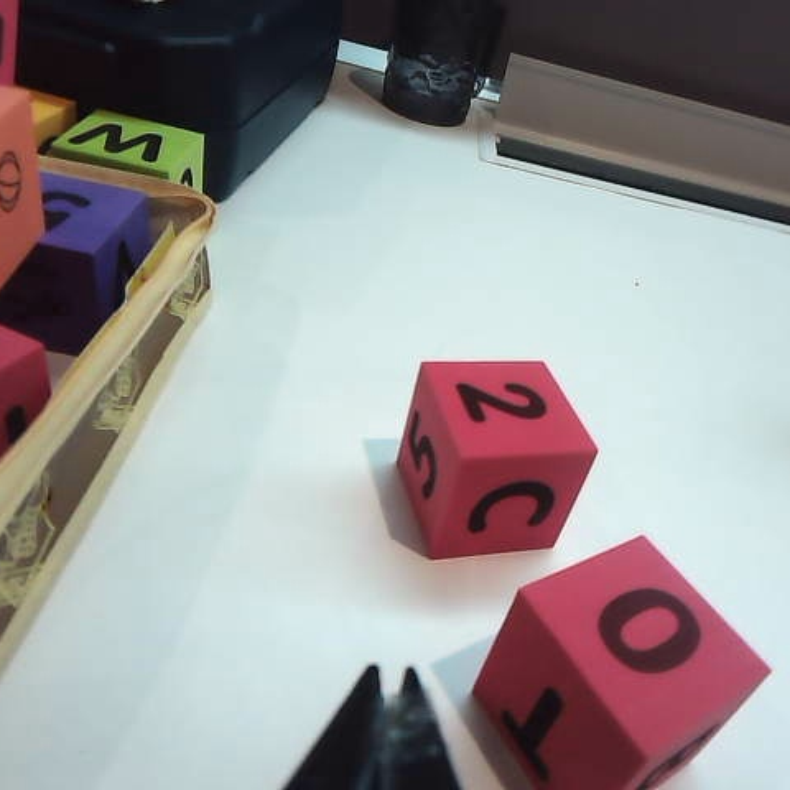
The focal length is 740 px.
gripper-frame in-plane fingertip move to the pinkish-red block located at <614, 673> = 4.6 cm right, then 7.0 cm down.
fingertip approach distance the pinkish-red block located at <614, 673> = 6.5 cm.
